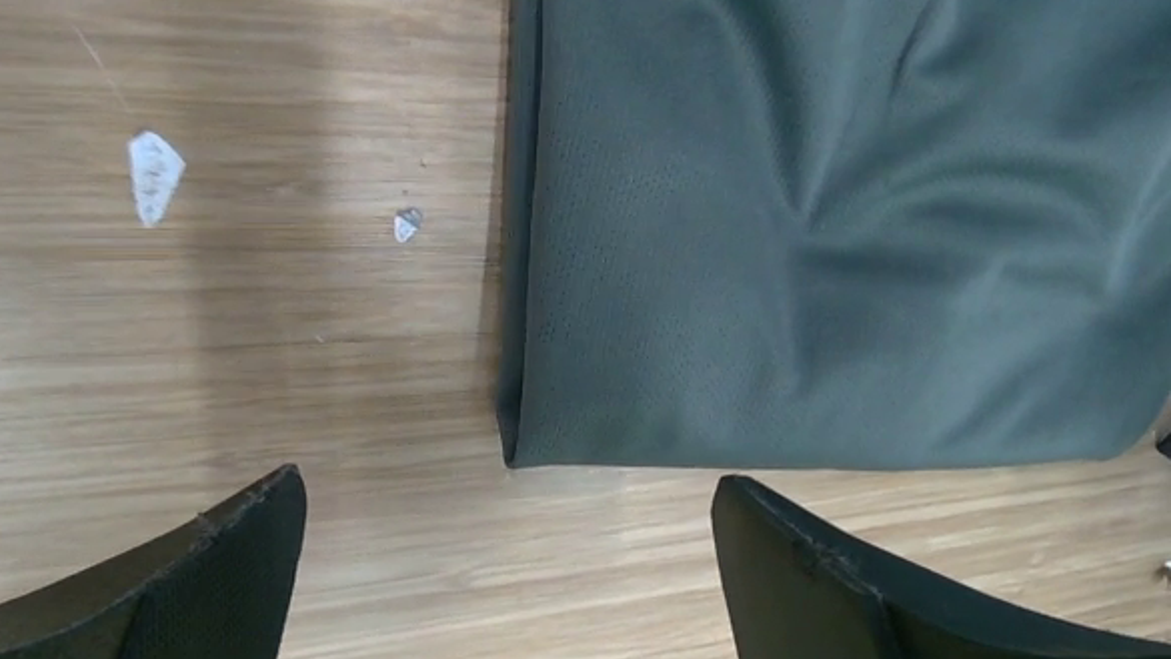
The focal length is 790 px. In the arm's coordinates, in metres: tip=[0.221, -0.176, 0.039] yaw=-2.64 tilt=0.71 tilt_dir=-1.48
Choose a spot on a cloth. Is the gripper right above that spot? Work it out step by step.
Cloth: at (831, 191)
Going straight down, the gripper lands at: (471, 445)
Gap right in the image: about 0.081 m
Gap up in the image: about 0.056 m
Image right, in the arm's axes = (cos(yaw), sin(yaw)) = (cos(-2.64), sin(-2.64)) = (-0.877, -0.481)
Image up, in the arm's axes = (-sin(yaw), cos(yaw)) = (0.481, -0.877)
Move = gap right * image right + gap up * image up = 0.081 * (-0.877, -0.481) + 0.056 * (0.481, -0.877) = (-0.044, -0.088) m
New position = tip + move = (0.221, -0.176) + (-0.044, -0.088) = (0.177, -0.264) m
Distance to move = sqrt((-0.044)^2 + (-0.088)^2) = 0.098 m
Lined up (within 0.02 m)? 0.098 >= 0.02, so no
